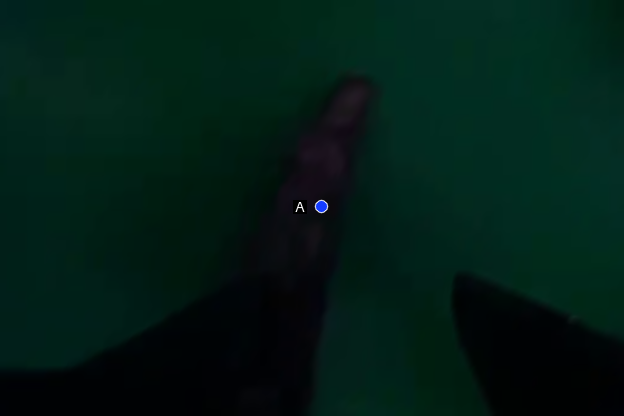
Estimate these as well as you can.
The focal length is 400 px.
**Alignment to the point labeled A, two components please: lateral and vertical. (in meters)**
left 0.011 m and up 0.023 m

